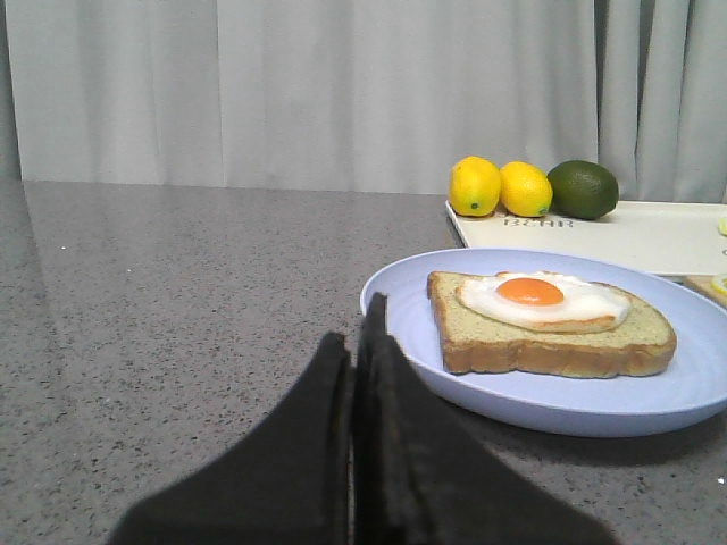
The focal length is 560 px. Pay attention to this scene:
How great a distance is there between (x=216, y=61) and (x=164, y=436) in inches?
22.85

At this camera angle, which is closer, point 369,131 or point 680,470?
point 680,470

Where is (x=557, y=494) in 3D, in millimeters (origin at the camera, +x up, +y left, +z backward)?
(-105, -82, -238)

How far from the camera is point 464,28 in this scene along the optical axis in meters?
0.714

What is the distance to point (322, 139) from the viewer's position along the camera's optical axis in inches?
30.20

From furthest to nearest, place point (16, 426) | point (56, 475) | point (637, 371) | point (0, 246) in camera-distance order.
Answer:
point (0, 246), point (637, 371), point (16, 426), point (56, 475)

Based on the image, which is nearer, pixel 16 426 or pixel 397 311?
pixel 16 426

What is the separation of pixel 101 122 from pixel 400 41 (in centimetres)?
41.9

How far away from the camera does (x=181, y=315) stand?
39.4 cm

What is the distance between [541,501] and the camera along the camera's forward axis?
0.062m

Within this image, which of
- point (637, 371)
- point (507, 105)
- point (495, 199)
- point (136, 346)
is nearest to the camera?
point (637, 371)

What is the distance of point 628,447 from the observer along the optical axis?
267mm

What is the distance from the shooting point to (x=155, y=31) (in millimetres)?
722

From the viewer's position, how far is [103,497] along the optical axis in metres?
0.230

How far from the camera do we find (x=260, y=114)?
2.477 ft

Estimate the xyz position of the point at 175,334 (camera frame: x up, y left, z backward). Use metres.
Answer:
(-0.057, 0.123, -0.365)

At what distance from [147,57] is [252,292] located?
457 millimetres

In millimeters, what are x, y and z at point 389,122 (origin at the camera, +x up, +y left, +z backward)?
(170, -33, -757)

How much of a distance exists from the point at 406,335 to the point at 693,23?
613 mm

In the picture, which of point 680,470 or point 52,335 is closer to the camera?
point 680,470

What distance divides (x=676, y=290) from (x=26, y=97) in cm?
80.3

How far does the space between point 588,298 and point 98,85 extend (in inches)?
26.93

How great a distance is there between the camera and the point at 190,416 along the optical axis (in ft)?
0.927
